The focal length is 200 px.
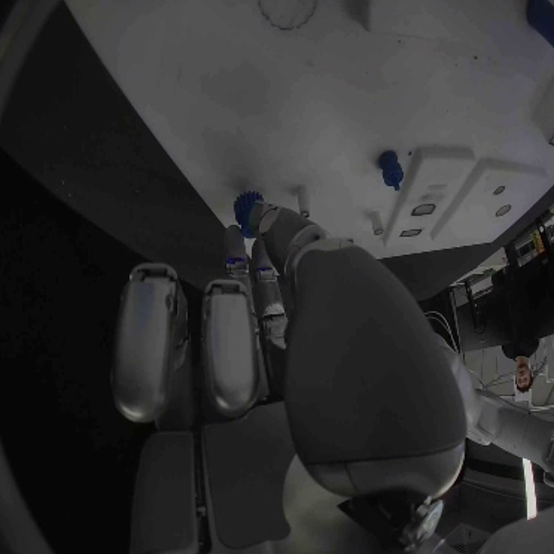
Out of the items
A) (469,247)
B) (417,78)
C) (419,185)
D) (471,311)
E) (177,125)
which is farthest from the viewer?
(471,311)

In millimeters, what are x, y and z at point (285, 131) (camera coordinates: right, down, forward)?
(3, -66, 103)

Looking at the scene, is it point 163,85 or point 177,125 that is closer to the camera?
point 163,85

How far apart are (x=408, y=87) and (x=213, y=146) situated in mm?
112

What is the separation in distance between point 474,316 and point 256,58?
1.676 m

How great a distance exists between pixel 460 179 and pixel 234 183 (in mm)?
176

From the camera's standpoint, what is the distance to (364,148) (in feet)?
0.360

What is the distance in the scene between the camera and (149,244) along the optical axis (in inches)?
7.73

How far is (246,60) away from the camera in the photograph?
7.0cm

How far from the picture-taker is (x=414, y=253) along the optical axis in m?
0.245

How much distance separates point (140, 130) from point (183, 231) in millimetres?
98

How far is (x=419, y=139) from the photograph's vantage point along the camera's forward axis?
0.097 meters

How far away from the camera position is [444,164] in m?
0.101

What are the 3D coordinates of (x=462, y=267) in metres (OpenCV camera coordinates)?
(0.377, -0.018, 0.302)

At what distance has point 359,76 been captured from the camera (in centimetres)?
7.3

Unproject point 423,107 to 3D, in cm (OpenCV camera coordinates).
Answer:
(8.0, -7.8, 7.8)

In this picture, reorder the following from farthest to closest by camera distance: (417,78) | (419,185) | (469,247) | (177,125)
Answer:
1. (469,247)
2. (419,185)
3. (177,125)
4. (417,78)

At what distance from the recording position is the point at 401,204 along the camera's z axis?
0.474ft

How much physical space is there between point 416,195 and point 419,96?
74 millimetres

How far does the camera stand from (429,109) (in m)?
0.078

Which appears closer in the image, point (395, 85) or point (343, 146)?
point (395, 85)

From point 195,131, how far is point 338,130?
0.266 ft

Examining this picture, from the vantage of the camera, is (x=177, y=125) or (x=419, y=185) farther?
(x=419, y=185)
